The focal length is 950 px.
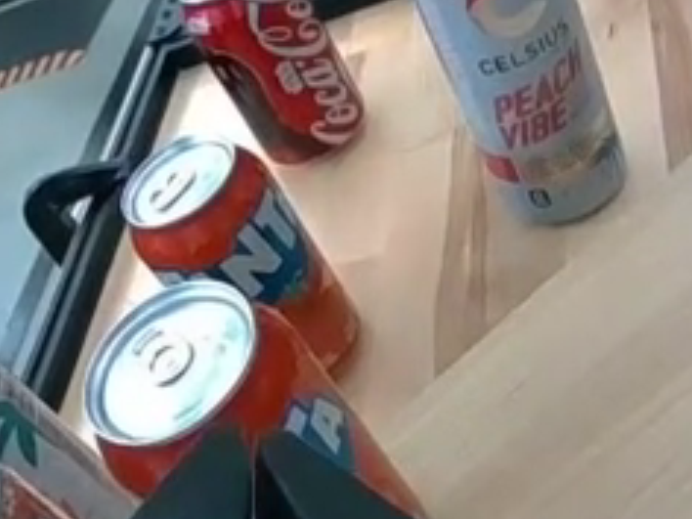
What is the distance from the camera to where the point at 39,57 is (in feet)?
9.496

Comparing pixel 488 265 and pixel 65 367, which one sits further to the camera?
pixel 65 367

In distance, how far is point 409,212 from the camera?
0.508 metres

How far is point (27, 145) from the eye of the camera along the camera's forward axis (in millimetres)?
2550

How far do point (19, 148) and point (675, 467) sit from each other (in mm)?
2510

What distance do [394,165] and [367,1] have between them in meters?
0.168

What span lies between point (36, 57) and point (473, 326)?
2755 mm

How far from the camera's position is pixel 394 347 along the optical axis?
450mm

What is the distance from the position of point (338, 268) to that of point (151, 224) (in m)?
0.141

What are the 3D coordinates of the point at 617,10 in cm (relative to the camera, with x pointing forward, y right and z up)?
(54.8, 14.0, 13.2)

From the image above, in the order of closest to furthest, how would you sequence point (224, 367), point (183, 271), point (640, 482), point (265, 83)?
point (224, 367) → point (640, 482) → point (183, 271) → point (265, 83)

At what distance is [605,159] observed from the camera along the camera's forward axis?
17.52 inches

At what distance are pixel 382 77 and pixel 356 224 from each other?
0.121 meters

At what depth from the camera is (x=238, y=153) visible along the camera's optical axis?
0.389 metres

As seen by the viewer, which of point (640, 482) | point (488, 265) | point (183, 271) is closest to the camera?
point (640, 482)

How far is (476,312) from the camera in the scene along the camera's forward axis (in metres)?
0.447

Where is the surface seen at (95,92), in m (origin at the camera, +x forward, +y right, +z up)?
(2.600, -0.703, 0.469)

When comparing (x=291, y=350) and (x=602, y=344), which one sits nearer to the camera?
(x=291, y=350)

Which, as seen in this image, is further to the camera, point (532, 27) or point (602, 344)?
point (532, 27)

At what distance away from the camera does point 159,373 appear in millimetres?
252

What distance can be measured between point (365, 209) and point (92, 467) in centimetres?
22.1

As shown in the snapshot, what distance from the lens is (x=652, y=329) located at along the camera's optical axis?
13.77 inches

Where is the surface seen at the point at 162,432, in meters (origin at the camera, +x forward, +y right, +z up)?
(0.236, -0.047, -0.044)
